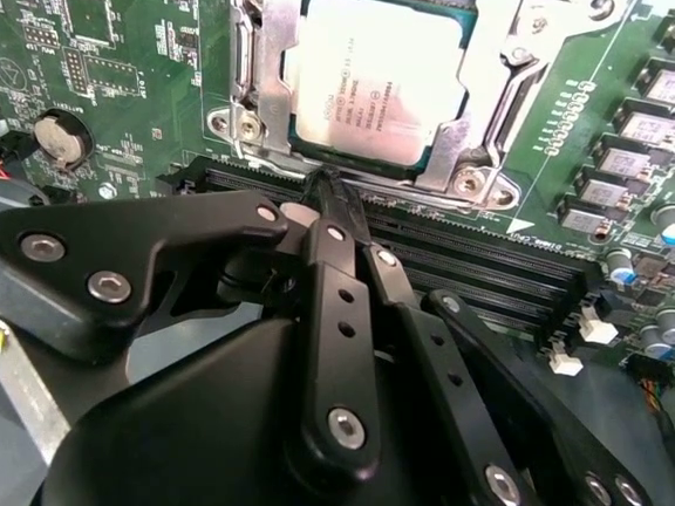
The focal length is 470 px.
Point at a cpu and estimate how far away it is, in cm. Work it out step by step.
Pixel: (376, 75)
Edges: (298, 62), (462, 99)
Size in the image = √((462 − 298)² + (99 − 62)²) = 168 px
True size ≈ 4.5 cm
Distance from the camera = focal length × true size ÷ size in the image = 470 × 4.5 ÷ 168 = 12.6 cm
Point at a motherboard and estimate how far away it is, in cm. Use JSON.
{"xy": [125, 57], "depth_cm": 15.3}
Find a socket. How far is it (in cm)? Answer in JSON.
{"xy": [266, 93], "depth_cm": 13.8}
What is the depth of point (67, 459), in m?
0.053
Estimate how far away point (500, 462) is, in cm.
7.2
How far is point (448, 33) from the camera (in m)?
0.113
